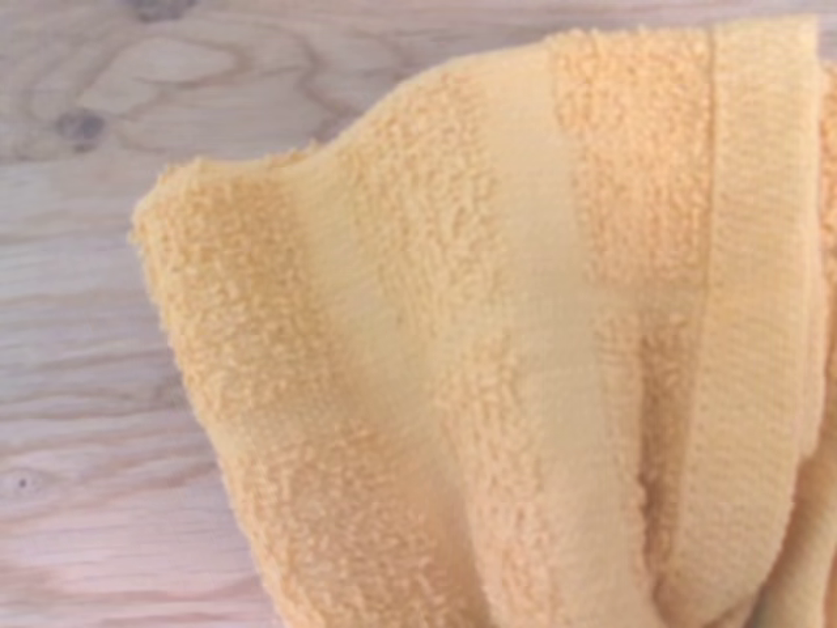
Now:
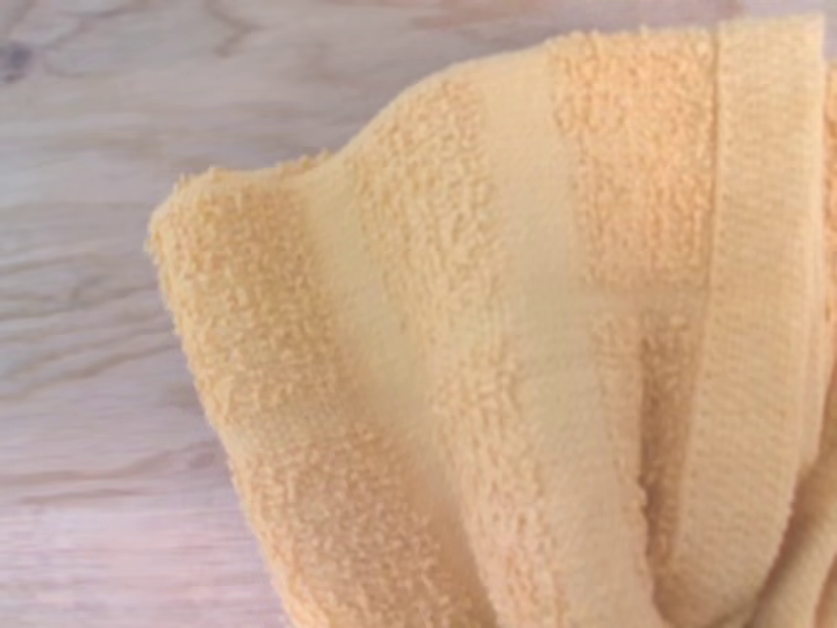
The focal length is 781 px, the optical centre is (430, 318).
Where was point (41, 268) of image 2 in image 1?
[114, 358]
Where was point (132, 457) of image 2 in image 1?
[216, 569]
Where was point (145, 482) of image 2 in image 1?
[231, 597]
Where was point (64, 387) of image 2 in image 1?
[141, 491]
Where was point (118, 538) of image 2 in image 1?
out of view
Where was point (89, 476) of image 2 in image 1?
[169, 590]
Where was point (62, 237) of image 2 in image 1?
[137, 324]
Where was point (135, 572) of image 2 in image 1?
out of view
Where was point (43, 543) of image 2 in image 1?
out of view
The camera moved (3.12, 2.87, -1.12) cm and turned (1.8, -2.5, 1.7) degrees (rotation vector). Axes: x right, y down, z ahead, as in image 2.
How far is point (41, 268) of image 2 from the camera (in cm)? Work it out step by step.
Same point in image 1: (114, 358)
Lens distortion: small
With the camera's turn undone = (114, 358) rotated by (-1.8, 2.5, -1.7) degrees = (154, 391)
Parallax in y = 391 − 268 = 123 px
Pixels from centre = 391 − 318 = 73 px
Depth = (focal length × move down − pixels from centre × move ahead) / parallax = (781 × 2.87 − 73 × (-1.12)) / 123 = (2241.47 − (-81.76)) / 123 = 2323.23 / 123 = 18.9 cm
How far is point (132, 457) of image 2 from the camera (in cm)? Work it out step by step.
Same point in image 1: (216, 569)
Lens distortion: small
With the camera's turn undone = (216, 569) rotated by (-1.8, 2.5, -1.7) degrees = (258, 599)
Parallax in y = 599 − 457 = 142 px
Pixels from centre = 599 − 318 = 281 px
Depth = (focal length × move down − pixels from centre × move ahead) / parallax = (781 × 2.87 − 281 × (-1.12)) / 142 = (2241.47 − (-314.72)) / 142 = 2556.19 / 142 = 18.0 cm
